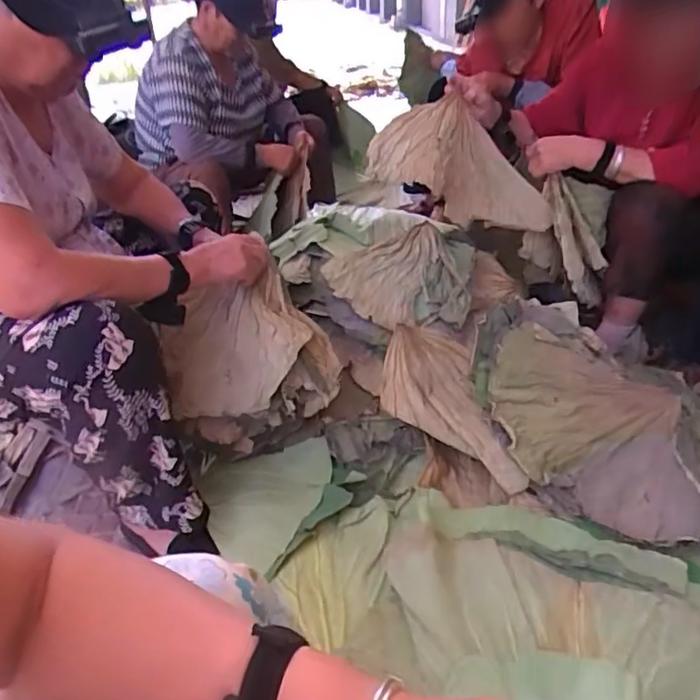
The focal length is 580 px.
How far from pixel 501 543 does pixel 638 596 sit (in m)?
0.18

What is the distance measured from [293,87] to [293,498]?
6.905ft

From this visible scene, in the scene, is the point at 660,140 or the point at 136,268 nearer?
the point at 136,268

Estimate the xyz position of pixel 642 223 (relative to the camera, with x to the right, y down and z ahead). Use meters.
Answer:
(0.571, -0.248, 1.140)

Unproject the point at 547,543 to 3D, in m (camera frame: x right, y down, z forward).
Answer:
(0.275, 0.269, 0.812)

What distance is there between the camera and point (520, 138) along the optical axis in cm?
127.2

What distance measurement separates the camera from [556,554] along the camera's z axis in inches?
31.60

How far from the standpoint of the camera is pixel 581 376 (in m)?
0.97

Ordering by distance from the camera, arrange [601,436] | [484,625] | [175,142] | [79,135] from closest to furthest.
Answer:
1. [484,625]
2. [601,436]
3. [79,135]
4. [175,142]

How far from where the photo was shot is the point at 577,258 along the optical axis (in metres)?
1.18

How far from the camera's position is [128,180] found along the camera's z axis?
3.682ft

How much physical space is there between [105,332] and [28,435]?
2.378 feet

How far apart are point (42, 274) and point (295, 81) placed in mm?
2085

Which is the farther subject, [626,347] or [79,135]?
[626,347]

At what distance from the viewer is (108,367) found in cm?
69.5

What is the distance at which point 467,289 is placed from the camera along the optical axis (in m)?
1.08

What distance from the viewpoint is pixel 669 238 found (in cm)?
112.3

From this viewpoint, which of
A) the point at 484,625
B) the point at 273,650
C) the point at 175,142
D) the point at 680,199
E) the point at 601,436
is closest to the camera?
the point at 273,650

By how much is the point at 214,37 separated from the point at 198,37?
4.4cm

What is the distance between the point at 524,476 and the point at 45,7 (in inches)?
34.06

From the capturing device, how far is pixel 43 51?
0.73 meters

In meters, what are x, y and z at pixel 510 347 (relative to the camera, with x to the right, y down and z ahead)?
(0.275, -0.005, 0.998)

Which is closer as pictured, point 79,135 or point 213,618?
point 213,618
